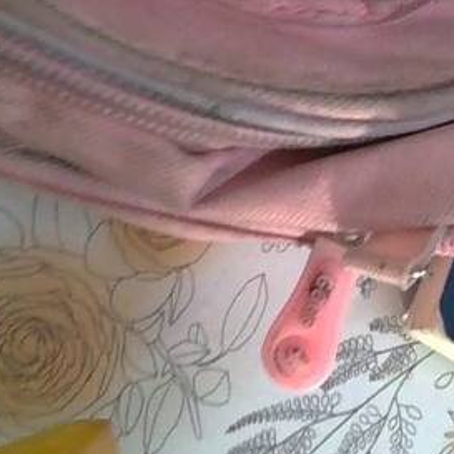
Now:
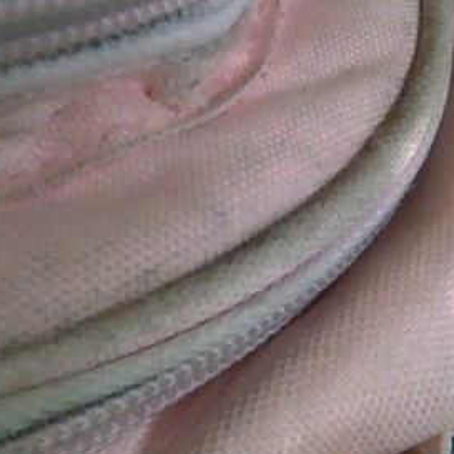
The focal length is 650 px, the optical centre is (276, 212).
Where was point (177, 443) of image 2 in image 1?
moved
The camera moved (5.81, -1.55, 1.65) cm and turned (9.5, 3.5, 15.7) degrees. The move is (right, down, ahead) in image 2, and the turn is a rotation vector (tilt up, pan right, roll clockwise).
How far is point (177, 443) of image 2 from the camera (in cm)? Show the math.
Same point in image 1: it moved, so can't triangulate
Depth ≈ 6.7 cm
